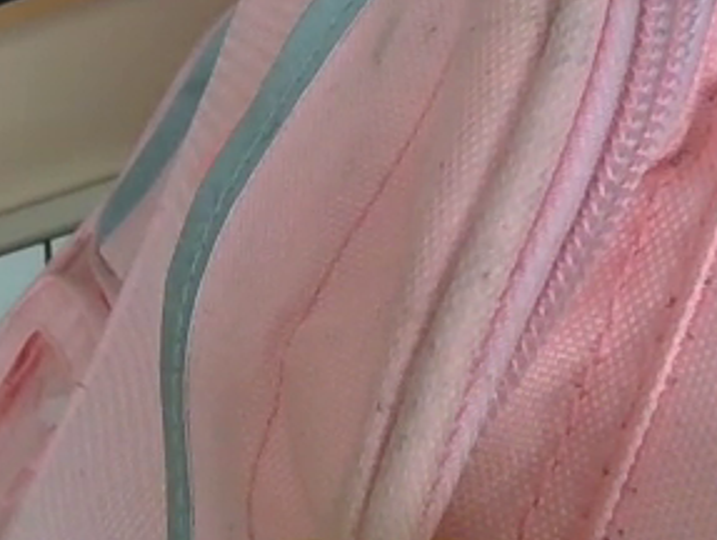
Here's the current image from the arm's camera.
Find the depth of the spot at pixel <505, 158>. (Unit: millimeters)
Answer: 88
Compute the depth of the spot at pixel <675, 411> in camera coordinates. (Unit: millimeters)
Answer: 96
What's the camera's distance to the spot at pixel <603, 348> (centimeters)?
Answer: 9.8
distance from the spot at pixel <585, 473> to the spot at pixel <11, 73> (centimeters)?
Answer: 40.4
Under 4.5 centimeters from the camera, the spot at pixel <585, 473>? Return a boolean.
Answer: false
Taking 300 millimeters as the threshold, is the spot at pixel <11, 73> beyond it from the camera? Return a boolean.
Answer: true
